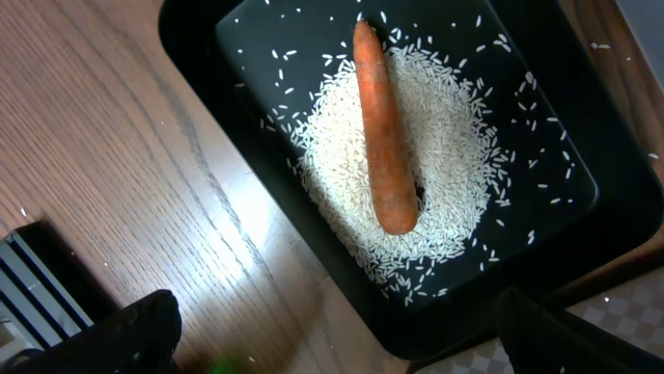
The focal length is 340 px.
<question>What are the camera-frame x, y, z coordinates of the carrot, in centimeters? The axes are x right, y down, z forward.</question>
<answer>(3.5, -0.7, 20.9)</answer>
